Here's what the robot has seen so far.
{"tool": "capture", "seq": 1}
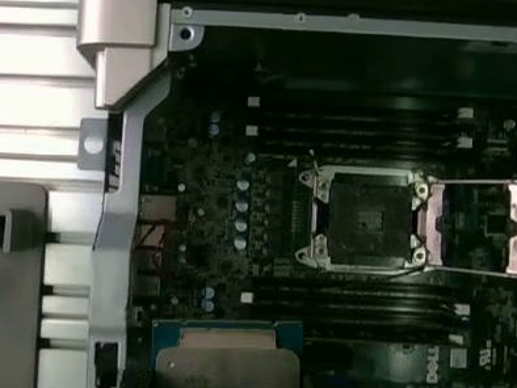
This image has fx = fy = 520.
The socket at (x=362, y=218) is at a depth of 38 centimeters.
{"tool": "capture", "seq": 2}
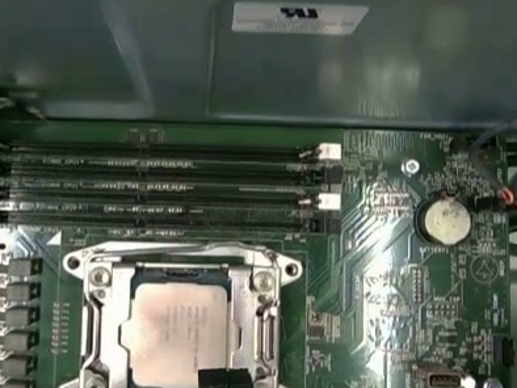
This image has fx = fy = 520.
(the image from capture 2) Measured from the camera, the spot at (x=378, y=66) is 16 centimeters away.
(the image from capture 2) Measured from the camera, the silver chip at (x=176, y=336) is 21 centimeters away.
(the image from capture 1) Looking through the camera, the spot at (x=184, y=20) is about 22 centimeters away.
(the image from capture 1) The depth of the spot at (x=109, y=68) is 22 centimeters.
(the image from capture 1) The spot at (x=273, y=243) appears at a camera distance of 37 centimeters.
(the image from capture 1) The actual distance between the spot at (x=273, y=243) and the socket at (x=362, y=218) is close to 7 centimeters.
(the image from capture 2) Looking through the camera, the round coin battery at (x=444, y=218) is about 23 centimeters away.
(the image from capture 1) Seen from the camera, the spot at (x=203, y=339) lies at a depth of 15 centimeters.
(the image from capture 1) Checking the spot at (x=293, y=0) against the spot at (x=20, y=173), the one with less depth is the spot at (x=293, y=0).
